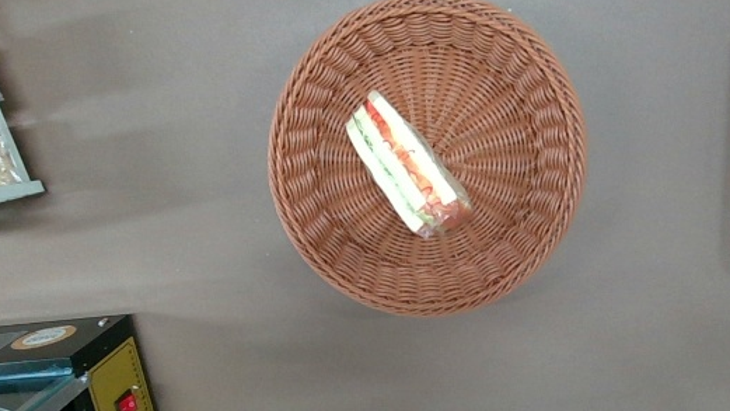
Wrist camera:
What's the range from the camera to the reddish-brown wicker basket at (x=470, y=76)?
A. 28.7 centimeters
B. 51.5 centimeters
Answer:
B. 51.5 centimeters
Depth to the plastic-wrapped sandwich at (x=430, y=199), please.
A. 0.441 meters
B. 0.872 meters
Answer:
A. 0.441 meters
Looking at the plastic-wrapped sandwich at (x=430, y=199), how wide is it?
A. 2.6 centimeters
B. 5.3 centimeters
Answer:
B. 5.3 centimeters
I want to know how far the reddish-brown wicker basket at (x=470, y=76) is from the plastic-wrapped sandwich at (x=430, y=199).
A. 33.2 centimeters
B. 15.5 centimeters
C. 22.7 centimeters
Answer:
B. 15.5 centimeters
